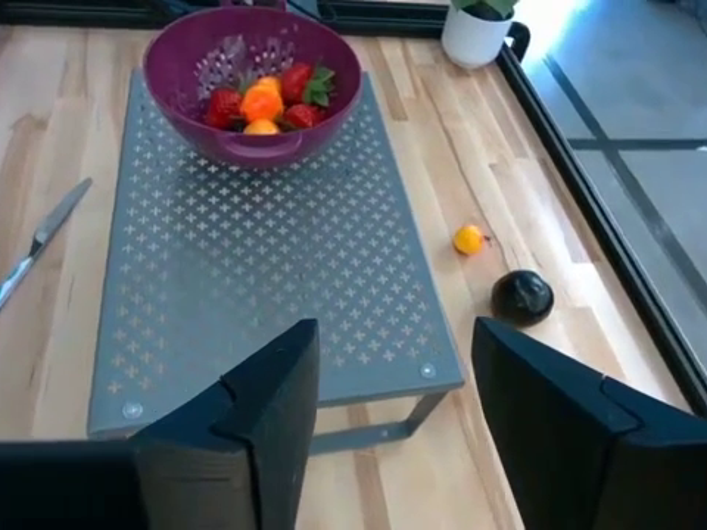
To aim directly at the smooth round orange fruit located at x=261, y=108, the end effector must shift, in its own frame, up.
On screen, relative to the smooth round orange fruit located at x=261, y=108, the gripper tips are lower.
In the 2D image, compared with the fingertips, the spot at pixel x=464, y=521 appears lower.
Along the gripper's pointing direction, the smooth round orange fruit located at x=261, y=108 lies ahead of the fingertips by 276 millimetres.
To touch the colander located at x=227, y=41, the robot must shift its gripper 117 millimetres to the left, 86 millimetres up and 321 millimetres forward.
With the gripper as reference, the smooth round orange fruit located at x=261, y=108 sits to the left.
